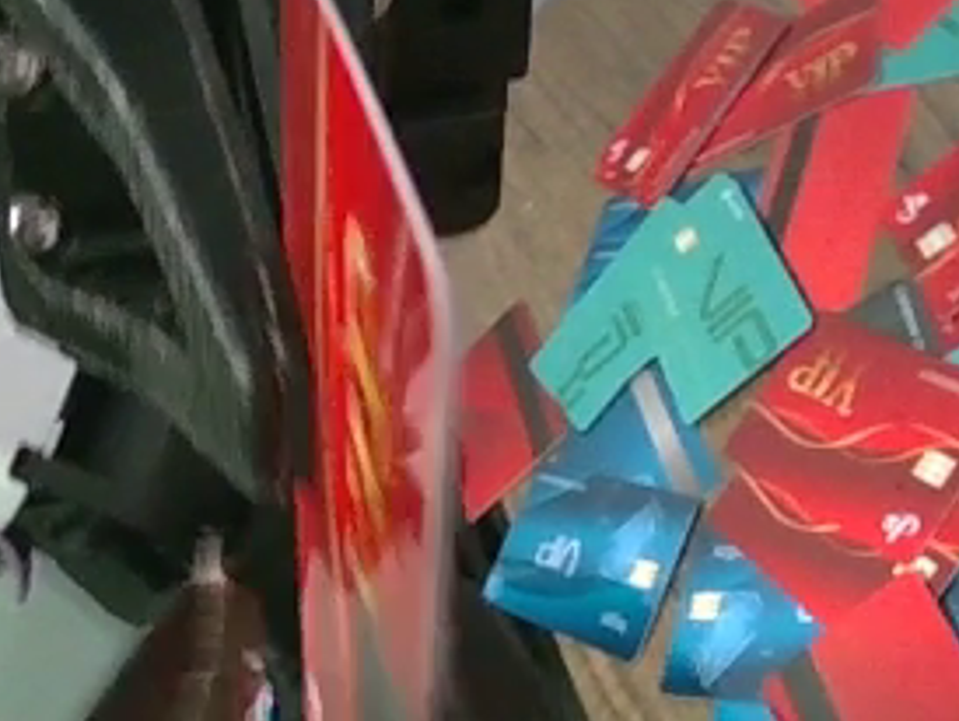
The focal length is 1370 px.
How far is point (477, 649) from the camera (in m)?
0.080
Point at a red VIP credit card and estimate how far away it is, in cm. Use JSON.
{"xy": [862, 428], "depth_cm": 38.6}
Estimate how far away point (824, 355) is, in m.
0.413
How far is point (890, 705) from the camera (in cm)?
33.0
